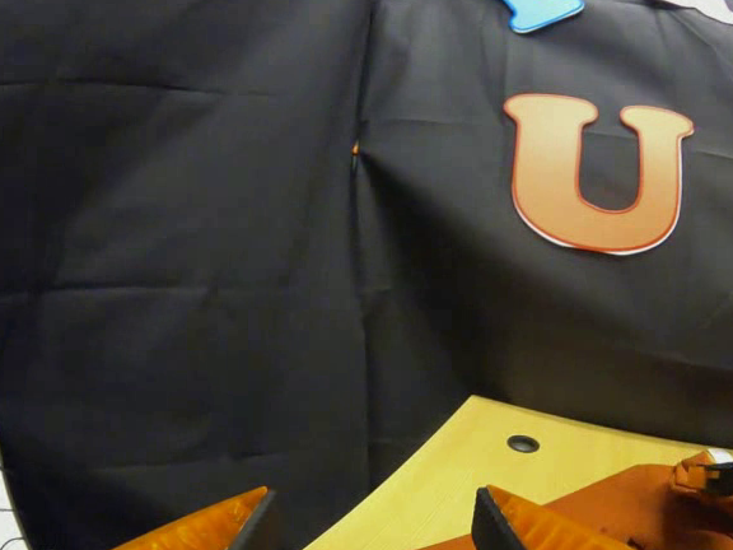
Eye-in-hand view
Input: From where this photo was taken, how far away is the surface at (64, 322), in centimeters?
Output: Somewhere near 52.1 centimeters.
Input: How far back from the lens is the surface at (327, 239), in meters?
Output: 0.742 meters, roughly.
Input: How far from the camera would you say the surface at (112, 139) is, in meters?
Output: Estimated at 0.557 meters.
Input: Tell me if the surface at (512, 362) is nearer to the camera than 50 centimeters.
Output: No.
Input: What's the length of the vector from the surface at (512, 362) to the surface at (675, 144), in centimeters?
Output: Just about 54.6 centimeters.
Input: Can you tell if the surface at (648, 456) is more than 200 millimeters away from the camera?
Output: Yes.
